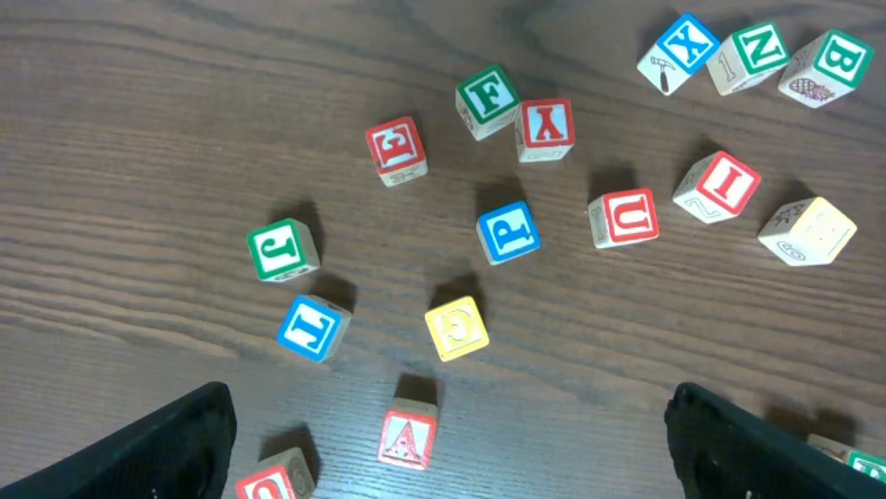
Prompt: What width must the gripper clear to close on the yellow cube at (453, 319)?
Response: 0.030 meters.

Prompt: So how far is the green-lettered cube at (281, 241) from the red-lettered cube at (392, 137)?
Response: 0.091 meters.

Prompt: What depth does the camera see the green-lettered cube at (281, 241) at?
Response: 0.266 meters.

